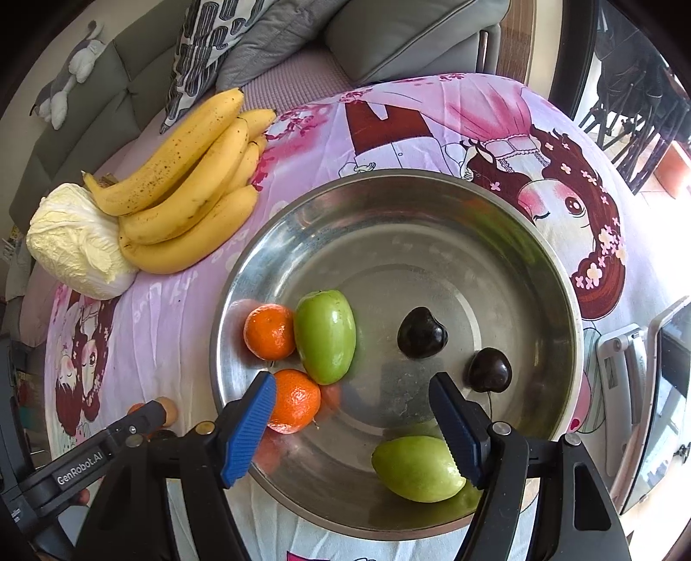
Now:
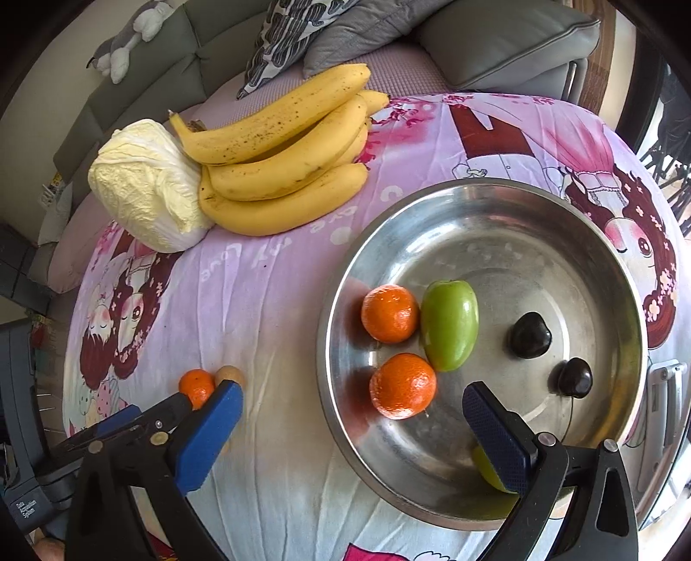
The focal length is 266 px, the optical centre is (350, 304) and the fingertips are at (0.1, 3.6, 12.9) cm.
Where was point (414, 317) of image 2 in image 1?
[291, 333]
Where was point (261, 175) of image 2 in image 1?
[159, 219]
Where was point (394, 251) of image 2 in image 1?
[275, 268]
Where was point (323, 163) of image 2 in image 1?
[209, 195]
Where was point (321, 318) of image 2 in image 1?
[212, 345]
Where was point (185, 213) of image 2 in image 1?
[106, 265]
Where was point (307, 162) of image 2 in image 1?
[194, 199]
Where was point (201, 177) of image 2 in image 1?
[118, 226]
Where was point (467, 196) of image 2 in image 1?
[345, 195]
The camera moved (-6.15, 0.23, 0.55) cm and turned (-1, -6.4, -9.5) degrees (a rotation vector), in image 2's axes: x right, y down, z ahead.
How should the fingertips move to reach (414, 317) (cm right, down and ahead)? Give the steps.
In image 1: (291, 333)
Lens distortion: small
Corrected for the turn = (291, 333) rotated by (1, 6.4, 9.5) degrees = (318, 320)
Shift in x = 318 - 414 = -96 px
Pixels from centre = 318 - 350 = -32 px
Depth = (focal length × move right - pixels from centre × move ahead) / shift = (266 × (-6.15) - (-32) × 0.55) / (-96) = (-1635.9 - (-17.6)) / (-96) = -1618.3 / (-96) = 16.9 cm
Right of the camera ≈ 4.2 cm
Down from the camera ≈ 0.9 cm
Offset = (right, down, depth) - fingertips = (4.2, 0.9, 16.9) - (0.1, 3.6, 12.9) = (4.1, -2.7, 4.0) cm
Between the fingers? no
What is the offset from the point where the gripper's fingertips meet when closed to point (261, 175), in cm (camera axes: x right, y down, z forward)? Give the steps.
In image 1: (159, 219)
Lens distortion: too large to triangulate
Depth by eye ≈ 19.8 cm
Right of the camera ≈ -7.6 cm
Down from the camera ≈ -11.0 cm
Offset = (right, down, depth) - fingertips = (-7.6, -11.0, 19.8) - (0.1, 3.6, 12.9) = (-7.7, -14.6, 6.9) cm
Between the fingers? no
